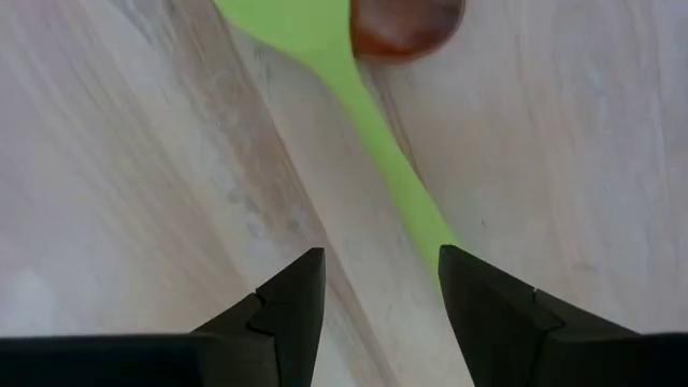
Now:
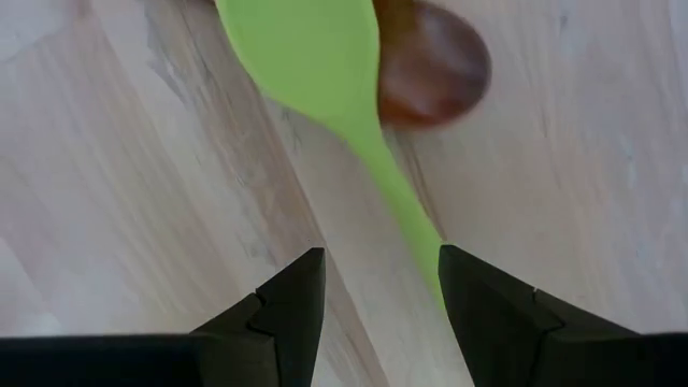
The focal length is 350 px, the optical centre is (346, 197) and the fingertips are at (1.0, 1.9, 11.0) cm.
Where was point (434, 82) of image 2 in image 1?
[409, 9]
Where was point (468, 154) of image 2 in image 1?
[442, 88]
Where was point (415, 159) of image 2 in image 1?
[389, 94]
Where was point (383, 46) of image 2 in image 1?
out of view
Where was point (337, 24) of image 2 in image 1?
out of view
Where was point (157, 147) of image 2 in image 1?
[126, 94]
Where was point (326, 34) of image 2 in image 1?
out of view
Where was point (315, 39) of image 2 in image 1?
out of view
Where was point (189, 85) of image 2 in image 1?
[154, 21]
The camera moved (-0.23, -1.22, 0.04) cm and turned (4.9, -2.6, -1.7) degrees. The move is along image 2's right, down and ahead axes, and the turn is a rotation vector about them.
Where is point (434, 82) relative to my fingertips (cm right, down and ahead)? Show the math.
Same point in image 1: (409, 9)
Lens distortion: small
Without the rotation = (409, 9) rotated by (-4.9, 2.6, 1.7) degrees = (428, 47)
Parallax in y = 47 - 82 = -35 px
Pixels from centre = 47 - 197 = -150 px
Depth = (focal length * move down - pixels from centre * move ahead) / parallax = (350 * (-1.22) - (-150) * 0.04) / (-35) = (-427 - (-6)) / (-35) = -421 / (-35) = 12.0 cm
Right of the camera = (x - centre x) * depth / focal length = (434 - 346) * 12.0 / 350 = 3.0 cm
Down from the camera = (y - centre y) * depth / focal length = (82 - 197) * 12.0 / 350 = -3.9 cm
From the fingertips = (right, down, depth) - fingertips = (3.0, -3.9, 12.0) - (1.0, 1.9, 11.0) = (2.0, -5.8, 1.0) cm
Between the fingers? no
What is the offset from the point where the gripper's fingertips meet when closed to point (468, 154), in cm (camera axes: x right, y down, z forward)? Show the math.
Same point in image 1: (442, 88)
Lens distortion: small
Without the rotation = (442, 88) rotated by (-4.9, 2.6, 1.7) degrees = (460, 122)
Parallax in y = 122 - 154 = -32 px
Pixels from centre = 122 - 197 = -75 px
Depth = (focal length * move down - pixels from centre * move ahead) / parallax = (350 * (-1.22) - (-75) * 0.04) / (-32) = (-427 - (-3)) / (-32) = -424 / (-32) = 13.2 cm
Right of the camera = (x - centre x) * depth / focal length = (468 - 346) * 13.2 / 350 = 4.6 cm
Down from the camera = (y - centre y) * depth / focal length = (154 - 197) * 13.2 / 350 = -1.6 cm
From the fingertips = (right, down, depth) - fingertips = (4.6, -1.6, 13.2) - (1.0, 1.9, 11.0) = (3.6, -3.5, 2.2) cm
Between the fingers? no
